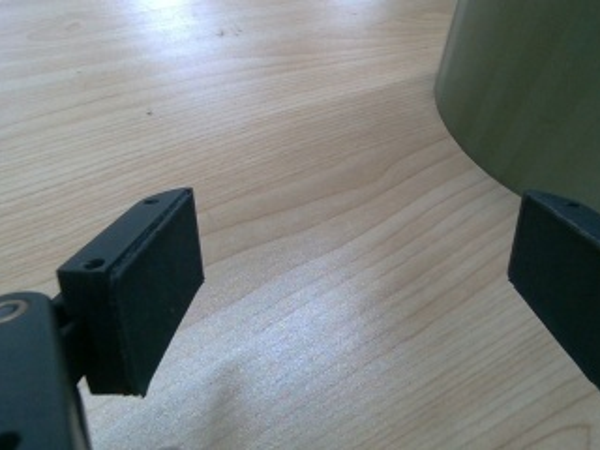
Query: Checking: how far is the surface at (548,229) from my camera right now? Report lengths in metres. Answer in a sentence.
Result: The surface at (548,229) is at a depth of 0.085m.
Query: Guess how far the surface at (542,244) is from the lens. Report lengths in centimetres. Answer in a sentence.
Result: The camera is separated from the surface at (542,244) by 8.8cm.
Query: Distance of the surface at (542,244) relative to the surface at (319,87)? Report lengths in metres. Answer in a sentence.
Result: In the real scene, the surface at (319,87) and the surface at (542,244) are separated by 0.165m, point to point.
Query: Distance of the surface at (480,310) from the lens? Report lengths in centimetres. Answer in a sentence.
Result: Seen from the camera, the surface at (480,310) lies at a depth of 15.2cm.
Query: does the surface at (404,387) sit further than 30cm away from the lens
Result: no
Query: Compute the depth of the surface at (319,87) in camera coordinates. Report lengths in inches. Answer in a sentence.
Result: The surface at (319,87) is at a depth of 8.8in.
